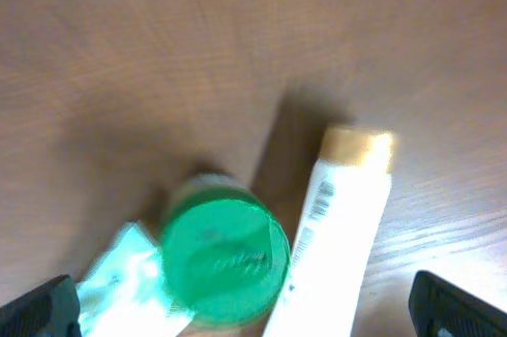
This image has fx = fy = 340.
If someone viewed this photo upside down, would the ribbed green lid look lower than the white tube to them?

yes

Drawing a vertical line through the white tube, how many of the ribbed green lid and the white tube lie strictly to its left in the picture: none or one?

one

In pixel coordinates, is x of the ribbed green lid minus x of the white tube positive or negative?

negative

